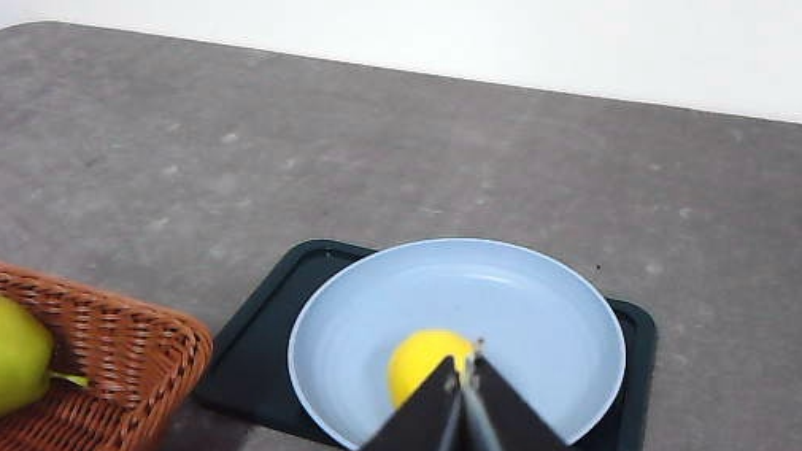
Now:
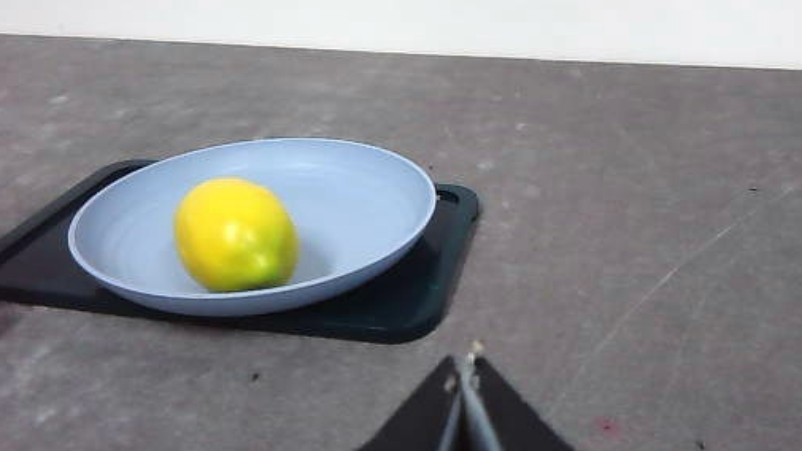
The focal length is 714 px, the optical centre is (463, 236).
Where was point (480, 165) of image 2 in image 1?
[648, 268]
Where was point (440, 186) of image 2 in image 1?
[615, 304]
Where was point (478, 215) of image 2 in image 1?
[655, 343]
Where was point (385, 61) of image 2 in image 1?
[535, 101]
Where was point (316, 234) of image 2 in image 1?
[502, 361]
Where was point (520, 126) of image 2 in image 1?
[684, 212]
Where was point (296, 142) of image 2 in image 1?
[475, 244]
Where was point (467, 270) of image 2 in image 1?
[651, 421]
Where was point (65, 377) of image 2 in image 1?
out of view
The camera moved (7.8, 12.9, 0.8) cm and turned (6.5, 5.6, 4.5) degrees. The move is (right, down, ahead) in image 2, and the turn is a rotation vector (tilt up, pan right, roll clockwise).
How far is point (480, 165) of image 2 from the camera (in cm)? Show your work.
Same point in image 1: (648, 268)
Lens distortion: small
Without the rotation = (648, 268) rotated by (-6.5, -5.6, -4.5) degrees = (582, 337)
Disparity in y = 337 - 165 = 172 px
Pixels from centre = 337 - 236 = 101 px
Depth = (focal length * move down - pixels from centre * move ahead) / disparity = (714 * 12.9 - 101 * 0.8) / 172 = (9210.6 - 80.8) / 172 = 9129.8 / 172 = 53.1 cm
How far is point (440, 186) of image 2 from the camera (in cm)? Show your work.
Same point in image 1: (615, 304)
Lens distortion: small
Without the rotation = (615, 304) rotated by (-6.5, -5.6, -4.5) degrees = (553, 376)
Disparity in y = 376 - 186 = 190 px
Pixels from centre = 376 - 236 = 140 px
Depth = (focal length * move down - pixels from centre * move ahead) / disparity = (714 * 12.9 - 140 * 0.8) / 190 = (9210.6 - 112) / 190 = 9098.6 / 190 = 47.9 cm
